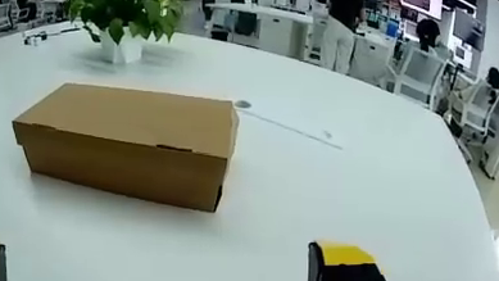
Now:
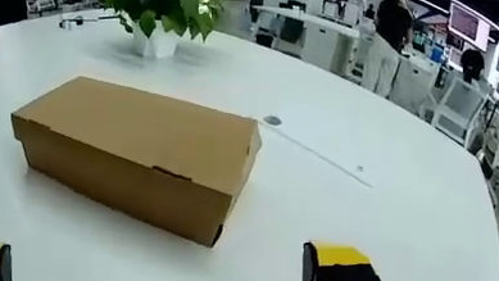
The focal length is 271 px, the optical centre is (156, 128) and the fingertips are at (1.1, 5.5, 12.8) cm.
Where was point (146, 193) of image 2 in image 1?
[147, 173]
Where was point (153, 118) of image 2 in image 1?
[144, 109]
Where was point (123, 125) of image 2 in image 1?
[120, 117]
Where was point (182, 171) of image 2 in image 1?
[182, 145]
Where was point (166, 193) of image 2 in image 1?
[167, 169]
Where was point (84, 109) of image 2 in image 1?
[79, 109]
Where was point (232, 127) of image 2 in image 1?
[213, 108]
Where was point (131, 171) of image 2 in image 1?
[133, 155]
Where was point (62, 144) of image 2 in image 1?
[63, 142]
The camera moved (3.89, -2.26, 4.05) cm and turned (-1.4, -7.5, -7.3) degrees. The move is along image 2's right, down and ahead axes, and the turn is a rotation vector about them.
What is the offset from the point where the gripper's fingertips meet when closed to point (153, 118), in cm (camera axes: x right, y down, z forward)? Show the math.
Same point in image 1: (144, 109)
Lens distortion: small
With the camera's turn undone = (144, 109) rotated by (1.4, 7.5, 7.3) degrees = (182, 103)
Disparity in x = 182 - 153 = 29 px
Pixels from centre = 182 - 156 = 26 px
Depth = (focal length * move right - pixels from centre * move ahead) / disparity = (271 * 3.89 - 26 * 4.05) / 29 = (1054.19 - 105.3) / 29 = 948.89 / 29 = 32.7 cm
Right of the camera = (x - centre x) * depth / focal length = (153 - 156) * 32.7 / 271 = -0.4 cm
Down from the camera = (y - centre y) * depth / focal length = (118 - 128) * 32.7 / 271 = -1.2 cm
Offset = (right, down, depth) - fingertips = (-0.4, -1.2, 32.7) - (1.1, 5.5, 12.8) = (-1.5, -6.7, 19.9) cm
Between the fingers? no
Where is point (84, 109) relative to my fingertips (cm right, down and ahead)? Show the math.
Same point in image 1: (79, 109)
Lens distortion: small
With the camera's turn undone = (79, 109) rotated by (1.4, 7.5, 7.3) degrees = (119, 96)
Disparity in x = 119 - 84 = 35 px
Pixels from centre = 119 - 156 = -37 px
Depth = (focal length * move right - pixels from centre * move ahead) / disparity = (271 * 3.89 - (-37) * 4.05) / 35 = (1054.19 - (-149.85)) / 35 = 1204.04 / 35 = 34.4 cm
Right of the camera ≈ -9.4 cm
Down from the camera ≈ -2.5 cm
Offset = (right, down, depth) - fingertips = (-9.4, -2.5, 34.4) - (1.1, 5.5, 12.8) = (-10.5, -8.0, 21.6) cm
Between the fingers? no
